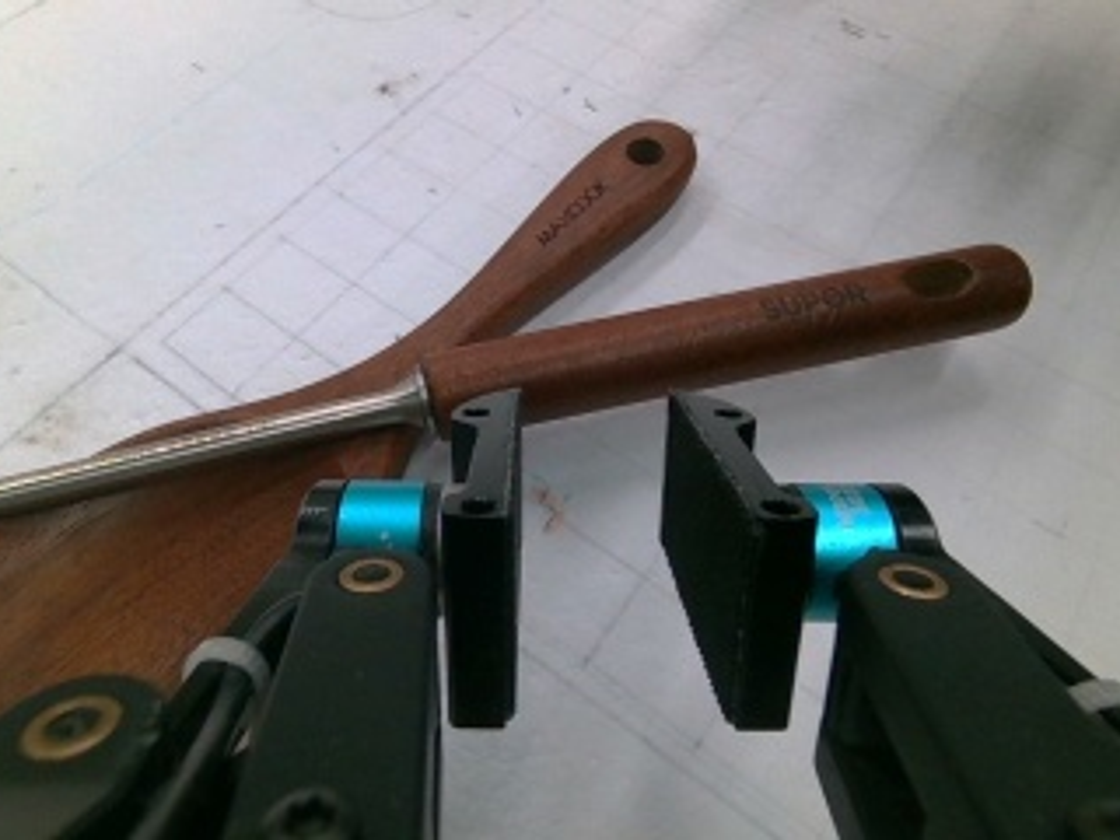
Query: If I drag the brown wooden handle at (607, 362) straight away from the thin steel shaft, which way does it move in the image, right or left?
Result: right
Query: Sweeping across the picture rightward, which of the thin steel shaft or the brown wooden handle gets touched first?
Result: the thin steel shaft
